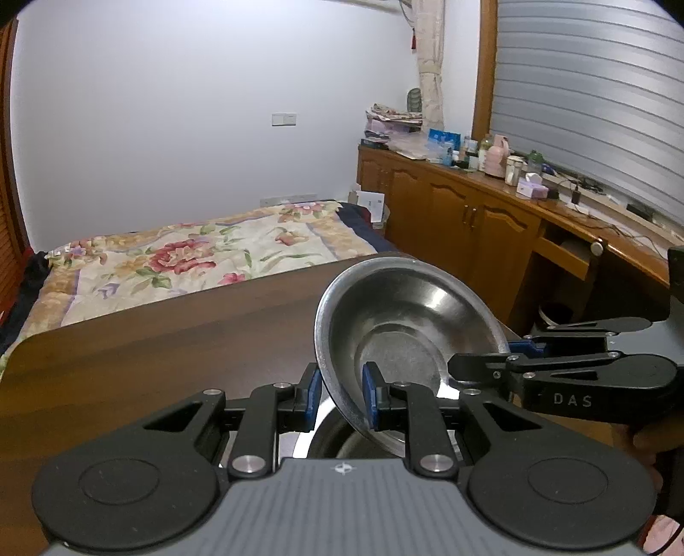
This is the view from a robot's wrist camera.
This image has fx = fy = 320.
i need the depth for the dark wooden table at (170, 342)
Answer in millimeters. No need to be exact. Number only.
331
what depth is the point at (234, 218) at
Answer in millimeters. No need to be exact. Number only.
1375
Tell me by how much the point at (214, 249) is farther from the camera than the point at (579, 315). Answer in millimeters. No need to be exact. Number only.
466
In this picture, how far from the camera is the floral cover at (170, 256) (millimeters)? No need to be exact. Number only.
1059
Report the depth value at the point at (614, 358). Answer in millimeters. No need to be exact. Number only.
128
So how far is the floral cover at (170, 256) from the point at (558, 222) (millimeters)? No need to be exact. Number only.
1506
